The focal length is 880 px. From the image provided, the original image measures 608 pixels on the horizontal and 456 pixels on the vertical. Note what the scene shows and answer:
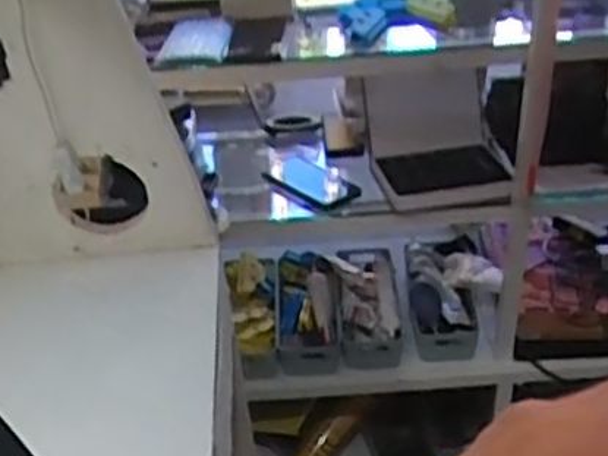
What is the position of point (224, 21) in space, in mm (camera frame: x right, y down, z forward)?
(-97, -253, 1078)

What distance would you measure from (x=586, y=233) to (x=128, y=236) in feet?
2.87

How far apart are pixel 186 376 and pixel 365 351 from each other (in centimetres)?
42.2

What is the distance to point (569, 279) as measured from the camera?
145.3 centimetres

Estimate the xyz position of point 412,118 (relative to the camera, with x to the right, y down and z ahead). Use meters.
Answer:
(0.147, -0.149, 1.196)

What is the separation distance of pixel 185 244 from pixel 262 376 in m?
0.47

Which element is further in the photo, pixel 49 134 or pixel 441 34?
pixel 441 34

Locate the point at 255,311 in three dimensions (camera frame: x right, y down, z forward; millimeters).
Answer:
(-79, 136, 1426)

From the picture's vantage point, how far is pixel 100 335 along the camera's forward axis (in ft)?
3.25

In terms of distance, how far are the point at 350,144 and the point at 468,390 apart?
45.9 centimetres

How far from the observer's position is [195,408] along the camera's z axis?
1.04 metres

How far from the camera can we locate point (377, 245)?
1.51m

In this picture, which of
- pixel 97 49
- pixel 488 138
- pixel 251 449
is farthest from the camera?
pixel 251 449

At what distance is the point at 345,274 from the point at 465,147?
0.953ft

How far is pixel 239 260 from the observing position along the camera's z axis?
146.7cm

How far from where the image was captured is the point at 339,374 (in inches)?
54.49

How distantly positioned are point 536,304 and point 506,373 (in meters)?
0.13

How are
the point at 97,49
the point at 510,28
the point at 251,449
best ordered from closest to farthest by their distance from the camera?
the point at 97,49 → the point at 510,28 → the point at 251,449

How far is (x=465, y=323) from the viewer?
139.5 centimetres

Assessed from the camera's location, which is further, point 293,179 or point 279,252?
point 279,252

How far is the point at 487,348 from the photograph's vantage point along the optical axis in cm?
141.4

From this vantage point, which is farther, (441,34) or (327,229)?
(327,229)

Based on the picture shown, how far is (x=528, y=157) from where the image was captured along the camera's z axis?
116.1cm
